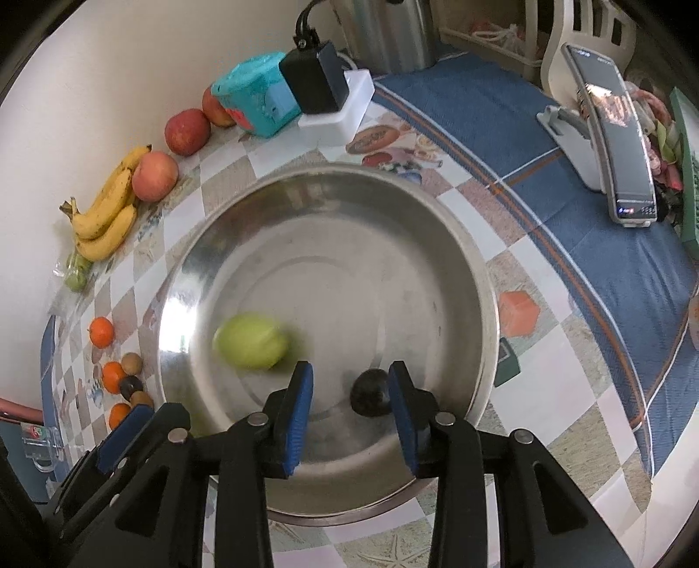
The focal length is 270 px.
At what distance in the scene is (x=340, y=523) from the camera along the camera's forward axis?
0.101 meters

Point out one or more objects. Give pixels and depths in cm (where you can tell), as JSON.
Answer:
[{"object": "small dark fruit", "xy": [371, 392], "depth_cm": 13.5}, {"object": "green mango", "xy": [251, 341], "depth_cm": 14.5}, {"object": "large steel bowl", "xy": [476, 258], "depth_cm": 12.4}, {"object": "stand", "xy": [583, 154]}]

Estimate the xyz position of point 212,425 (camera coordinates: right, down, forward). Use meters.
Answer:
(-0.098, 0.090, 0.161)

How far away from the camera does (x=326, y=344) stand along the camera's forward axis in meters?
0.167

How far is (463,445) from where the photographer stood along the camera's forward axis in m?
0.062

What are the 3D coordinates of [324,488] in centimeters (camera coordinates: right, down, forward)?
(-1.3, 10.8, 12.7)

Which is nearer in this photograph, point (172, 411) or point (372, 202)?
point (172, 411)

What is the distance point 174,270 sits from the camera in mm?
183

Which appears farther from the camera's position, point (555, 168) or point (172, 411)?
point (555, 168)

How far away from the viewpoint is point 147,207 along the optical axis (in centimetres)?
29.8

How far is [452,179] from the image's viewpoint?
0.583ft

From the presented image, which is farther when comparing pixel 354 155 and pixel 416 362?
pixel 354 155

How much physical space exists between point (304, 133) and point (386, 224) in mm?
134

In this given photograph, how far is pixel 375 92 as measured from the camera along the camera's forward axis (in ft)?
0.781

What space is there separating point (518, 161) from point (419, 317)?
0.162 m

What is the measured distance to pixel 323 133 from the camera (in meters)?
0.210

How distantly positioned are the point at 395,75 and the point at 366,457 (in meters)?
0.389

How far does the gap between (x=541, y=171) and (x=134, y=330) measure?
1.394 feet
